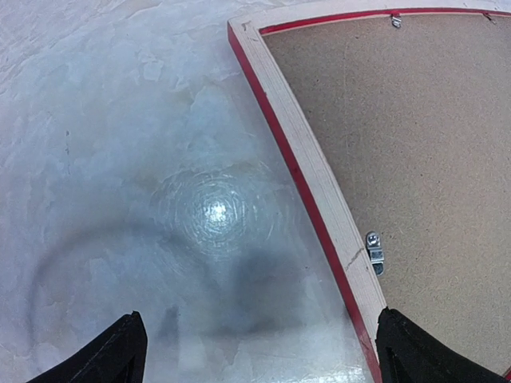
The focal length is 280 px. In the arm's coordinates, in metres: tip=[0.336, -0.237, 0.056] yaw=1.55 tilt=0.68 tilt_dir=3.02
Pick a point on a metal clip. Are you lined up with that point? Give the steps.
Metal clip: at (373, 243)
Spot straight below the gripper: (251, 307)
Gap right in the image: about 0.065 m
Gap up in the image: about 0.031 m
Image right, in the arm's axes = (cos(yaw), sin(yaw)) = (cos(1.55), sin(1.55)) = (0.021, 1.000)
Image up, in the arm's axes = (-sin(yaw), cos(yaw)) = (-1.000, 0.021)
Move = gap right * image right + gap up * image up = 0.065 * (0.021, 1.000) + 0.031 * (-1.000, 0.021) = (-0.030, 0.066) m
New position = tip + move = (0.336, -0.237) + (-0.030, 0.066) = (0.306, -0.171) m
Distance to move = sqrt((-0.030)^2 + 0.066^2) = 0.072 m
Lined up (within 0.02 m)? 0.072 >= 0.02, so no
